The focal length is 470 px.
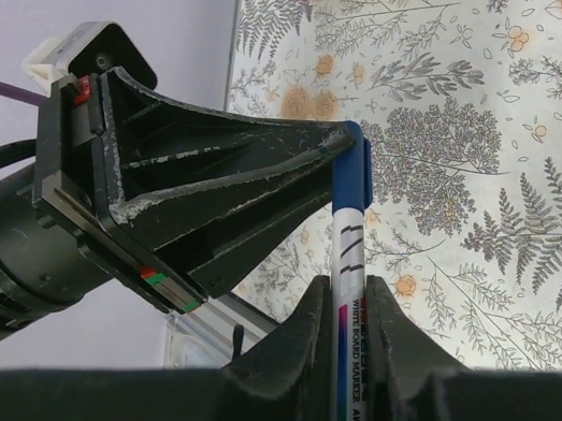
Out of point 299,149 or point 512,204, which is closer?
point 299,149

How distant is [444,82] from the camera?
1.139 feet

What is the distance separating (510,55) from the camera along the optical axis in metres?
0.31

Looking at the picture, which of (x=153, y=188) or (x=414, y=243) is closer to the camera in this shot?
(x=153, y=188)

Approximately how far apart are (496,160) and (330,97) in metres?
0.18

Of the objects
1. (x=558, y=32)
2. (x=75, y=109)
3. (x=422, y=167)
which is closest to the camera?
(x=75, y=109)

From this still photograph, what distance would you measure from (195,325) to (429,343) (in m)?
0.59

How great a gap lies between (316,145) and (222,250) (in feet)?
0.17

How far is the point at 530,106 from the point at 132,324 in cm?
57.8

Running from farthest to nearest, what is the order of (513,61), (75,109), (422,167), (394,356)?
(422,167)
(513,61)
(75,109)
(394,356)

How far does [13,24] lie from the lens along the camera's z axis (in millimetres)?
507

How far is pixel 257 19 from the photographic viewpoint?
1.719 ft

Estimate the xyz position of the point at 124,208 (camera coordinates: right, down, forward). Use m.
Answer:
(-0.048, 0.000, 0.153)

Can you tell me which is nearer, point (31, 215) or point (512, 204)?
point (31, 215)

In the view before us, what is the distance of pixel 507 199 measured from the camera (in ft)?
1.01

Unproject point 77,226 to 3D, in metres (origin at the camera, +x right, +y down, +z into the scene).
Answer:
(-0.064, 0.005, 0.160)

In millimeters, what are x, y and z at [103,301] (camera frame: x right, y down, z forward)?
(-227, 119, 640)

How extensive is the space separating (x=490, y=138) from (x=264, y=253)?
216 millimetres

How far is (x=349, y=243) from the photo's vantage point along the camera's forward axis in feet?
0.47

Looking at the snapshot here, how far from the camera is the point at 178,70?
62.2 cm

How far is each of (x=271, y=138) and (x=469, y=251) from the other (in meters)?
0.22

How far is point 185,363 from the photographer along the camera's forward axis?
0.66 m

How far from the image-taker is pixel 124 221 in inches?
6.02
